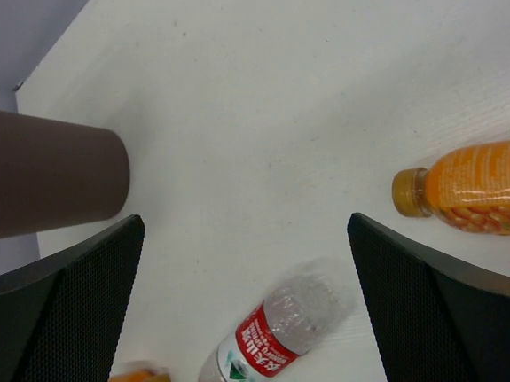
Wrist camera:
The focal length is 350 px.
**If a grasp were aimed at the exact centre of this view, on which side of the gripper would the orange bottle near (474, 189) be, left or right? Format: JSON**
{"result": "right"}

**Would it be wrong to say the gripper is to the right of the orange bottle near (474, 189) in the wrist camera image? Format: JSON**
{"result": "yes"}

